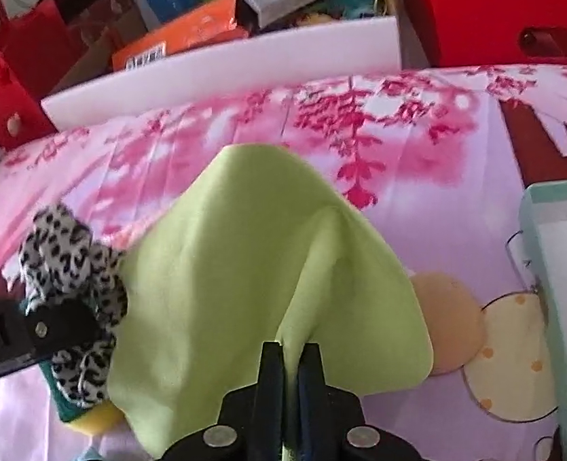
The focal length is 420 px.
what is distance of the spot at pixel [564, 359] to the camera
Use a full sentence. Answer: The distance between the lens and the spot at pixel [564, 359] is 5.2 inches.
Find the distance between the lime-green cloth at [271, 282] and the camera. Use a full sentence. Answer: The distance between the camera and the lime-green cloth at [271, 282] comes out to 5.5 inches.
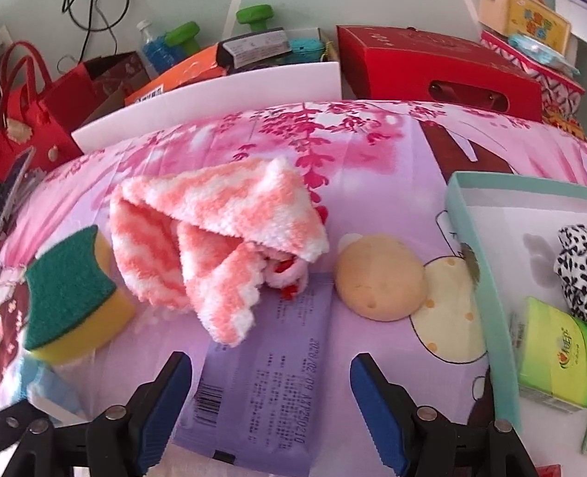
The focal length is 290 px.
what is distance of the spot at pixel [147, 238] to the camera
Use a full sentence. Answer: The distance between the lens and the spot at pixel [147, 238] is 5.3 inches.
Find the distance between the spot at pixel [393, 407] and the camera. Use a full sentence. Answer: The distance between the camera and the spot at pixel [393, 407] comes out to 2.8 inches.
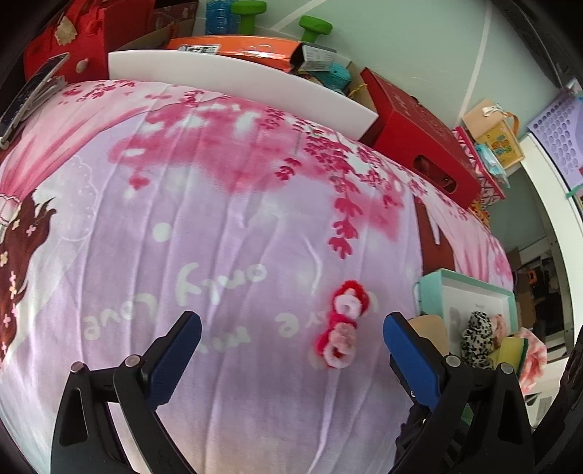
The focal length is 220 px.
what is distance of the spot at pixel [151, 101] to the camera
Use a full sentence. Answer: The distance between the lens and the spot at pixel [151, 101] is 6.5 inches.
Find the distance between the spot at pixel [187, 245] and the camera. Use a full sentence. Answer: The distance between the camera and the spot at pixel [187, 245] comes out to 5.3 inches.
